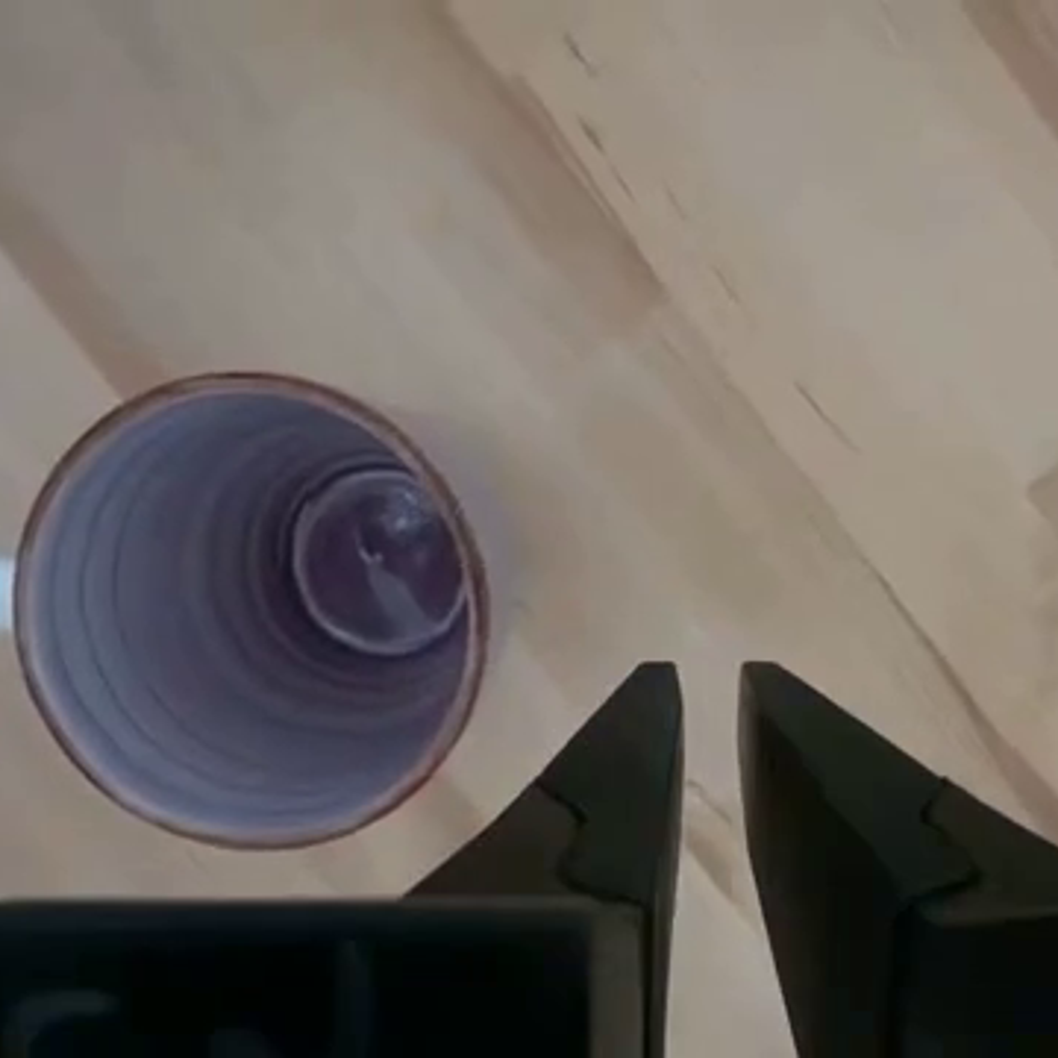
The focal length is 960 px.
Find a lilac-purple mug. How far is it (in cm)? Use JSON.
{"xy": [251, 601], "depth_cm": 24.1}
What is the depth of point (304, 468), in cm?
24.6
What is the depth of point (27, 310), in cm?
26.6
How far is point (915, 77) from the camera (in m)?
0.263
